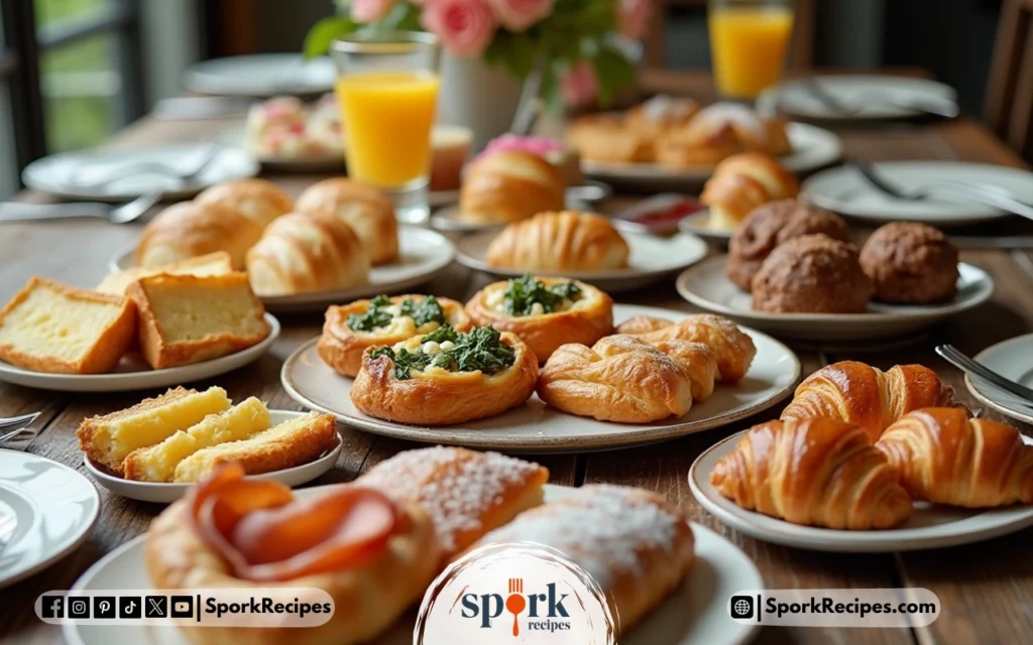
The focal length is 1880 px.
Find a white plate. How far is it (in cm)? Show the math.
Location: (549, 420)
Edge pixels: (297, 399), (792, 387)
Apparent size = √((792 - 297)² + (399 - 387)²) = 495 px
Actual size ≈ 27.3 cm
Distance from the camera = focal length × actual size / apparent size = 1880 × 27.3 / 495 = 103.7 cm
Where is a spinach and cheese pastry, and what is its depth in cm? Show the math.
Location: (446, 378)
Edge pixels: (351, 388), (537, 366)
Apparent size = √((537 - 351)² + (388 - 366)²) = 187 px
Actual size ≈ 10.2 cm
Distance from the camera = focal length × actual size / apparent size = 1880 × 10.2 / 187 = 102.5 cm
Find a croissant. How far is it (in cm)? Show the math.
Location: (814, 476)
Edge pixels: (721, 458), (907, 495)
Apparent size = √((907 - 721)² + (495 - 458)²) = 190 px
Actual size ≈ 8.8 cm
Distance from the camera = focal length × actual size / apparent size = 1880 × 8.8 / 190 = 87.1 cm
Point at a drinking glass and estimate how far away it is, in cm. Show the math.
Location: (388, 113)
Edge pixels: (382, 32), (403, 220)
Apparent size = √((403 - 382)² + (220 - 32)²) = 189 px
Actual size ≈ 16.2 cm
Distance from the camera = focal length × actual size / apparent size = 1880 × 16.2 / 189 = 161.1 cm
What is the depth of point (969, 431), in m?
0.894
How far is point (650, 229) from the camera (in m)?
1.479
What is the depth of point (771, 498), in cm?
88.4
